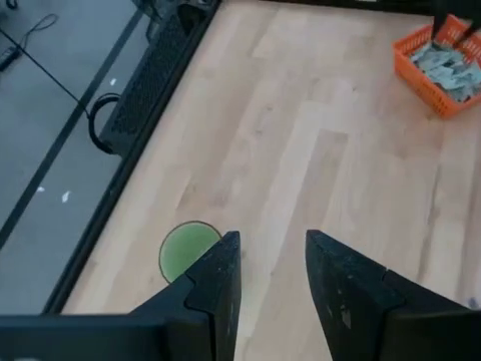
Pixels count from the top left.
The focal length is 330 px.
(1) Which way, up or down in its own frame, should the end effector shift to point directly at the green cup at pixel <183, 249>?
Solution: down
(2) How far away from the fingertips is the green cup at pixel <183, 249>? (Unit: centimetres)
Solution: 34.1
